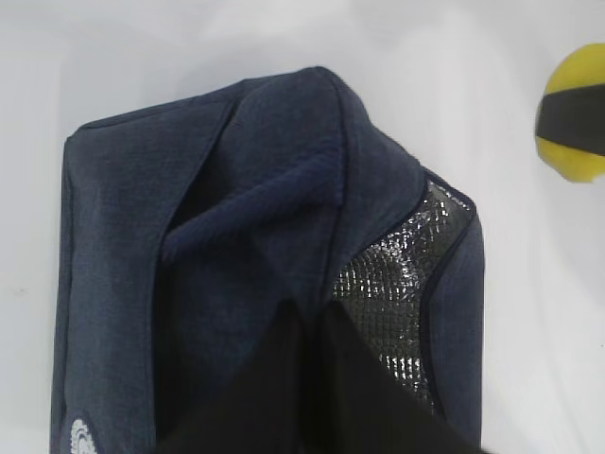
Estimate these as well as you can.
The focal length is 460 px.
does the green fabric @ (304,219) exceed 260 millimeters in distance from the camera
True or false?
No green fabric in view.

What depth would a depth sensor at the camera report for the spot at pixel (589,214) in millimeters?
Approximately 436 millimeters.

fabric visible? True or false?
True.

